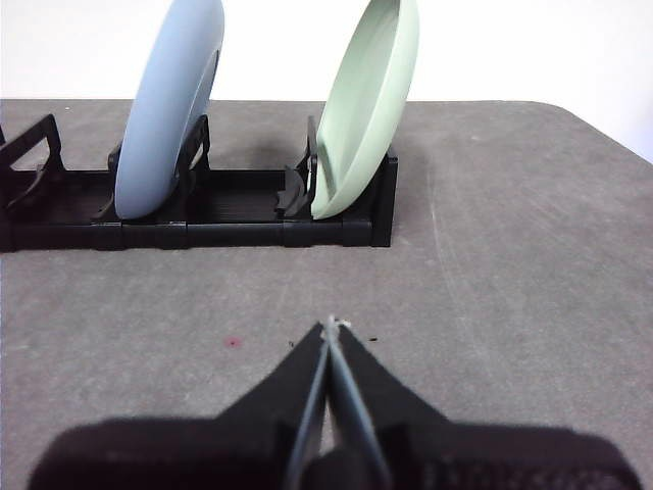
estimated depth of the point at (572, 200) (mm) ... 466
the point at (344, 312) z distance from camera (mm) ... 319
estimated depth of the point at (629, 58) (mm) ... 718
